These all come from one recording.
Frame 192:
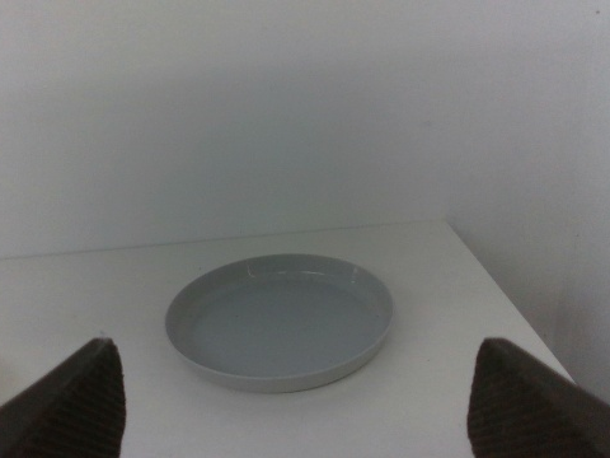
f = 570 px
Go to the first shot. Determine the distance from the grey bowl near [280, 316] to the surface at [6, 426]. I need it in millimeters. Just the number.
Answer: 417
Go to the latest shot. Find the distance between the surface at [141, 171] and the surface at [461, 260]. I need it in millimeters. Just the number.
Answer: 349
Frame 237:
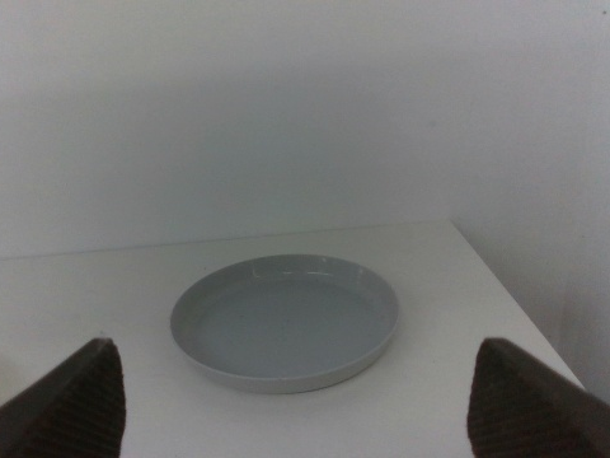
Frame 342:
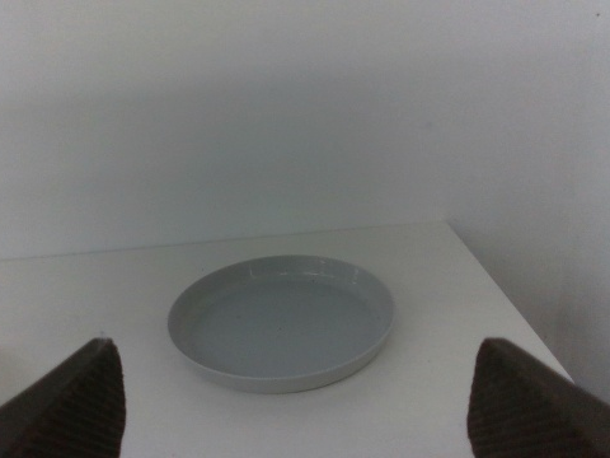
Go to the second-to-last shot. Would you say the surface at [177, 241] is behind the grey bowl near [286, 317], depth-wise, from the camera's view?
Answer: yes
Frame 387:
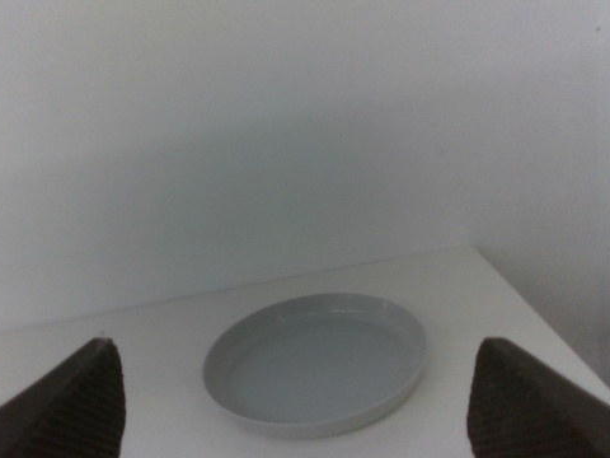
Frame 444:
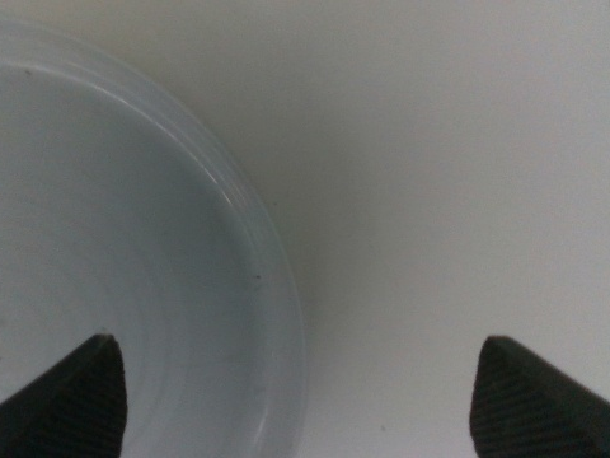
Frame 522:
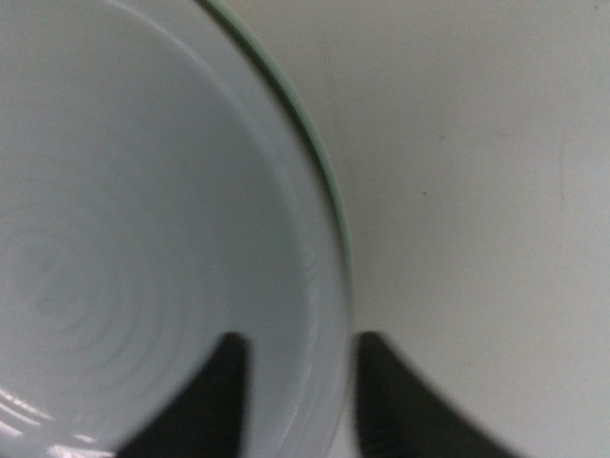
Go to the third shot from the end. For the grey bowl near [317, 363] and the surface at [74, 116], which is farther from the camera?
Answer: surface at [74, 116]
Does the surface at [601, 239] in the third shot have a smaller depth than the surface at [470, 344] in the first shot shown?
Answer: no
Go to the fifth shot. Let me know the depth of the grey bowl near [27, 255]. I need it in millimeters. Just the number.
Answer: 170
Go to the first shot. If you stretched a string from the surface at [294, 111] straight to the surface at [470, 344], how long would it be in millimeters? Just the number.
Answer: 296
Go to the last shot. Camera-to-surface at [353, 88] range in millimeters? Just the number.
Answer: 162
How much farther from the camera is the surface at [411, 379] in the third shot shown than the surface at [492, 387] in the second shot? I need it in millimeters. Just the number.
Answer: 314
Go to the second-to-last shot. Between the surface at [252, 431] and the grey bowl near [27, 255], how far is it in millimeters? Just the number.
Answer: 89
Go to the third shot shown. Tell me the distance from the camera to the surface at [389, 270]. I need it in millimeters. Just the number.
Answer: 575
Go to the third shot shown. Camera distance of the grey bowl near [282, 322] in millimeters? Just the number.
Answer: 487
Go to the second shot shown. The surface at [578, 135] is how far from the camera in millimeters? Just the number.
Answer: 652
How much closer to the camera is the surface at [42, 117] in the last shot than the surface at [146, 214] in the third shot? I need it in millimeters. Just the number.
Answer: 468
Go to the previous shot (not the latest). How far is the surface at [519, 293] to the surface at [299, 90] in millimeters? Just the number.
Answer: 94
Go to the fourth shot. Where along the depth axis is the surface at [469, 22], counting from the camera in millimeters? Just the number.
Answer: 594
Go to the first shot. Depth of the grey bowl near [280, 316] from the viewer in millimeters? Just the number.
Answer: 493
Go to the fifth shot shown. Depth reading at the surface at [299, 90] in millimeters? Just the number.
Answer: 167
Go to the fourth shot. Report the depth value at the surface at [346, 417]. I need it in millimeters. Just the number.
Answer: 399
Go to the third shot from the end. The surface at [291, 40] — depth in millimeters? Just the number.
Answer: 583
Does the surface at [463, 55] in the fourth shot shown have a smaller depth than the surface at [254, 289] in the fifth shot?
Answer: no
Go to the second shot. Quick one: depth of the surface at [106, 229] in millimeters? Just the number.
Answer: 642
